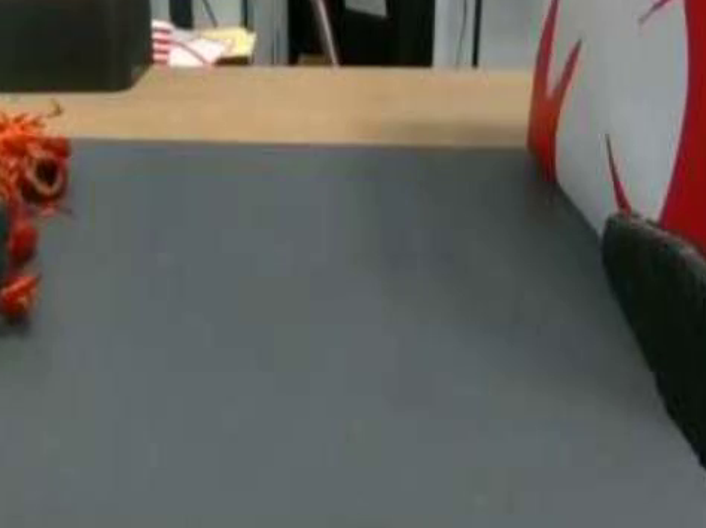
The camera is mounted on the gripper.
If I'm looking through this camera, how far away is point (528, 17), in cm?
261.3 cm.
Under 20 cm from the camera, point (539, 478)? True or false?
false
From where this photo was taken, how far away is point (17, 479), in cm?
It's roughly 26.0 cm from the lens.
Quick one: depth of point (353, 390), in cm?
That's 31.5 cm.
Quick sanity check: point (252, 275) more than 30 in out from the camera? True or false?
false
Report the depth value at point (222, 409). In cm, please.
It's roughly 30.0 cm from the lens.
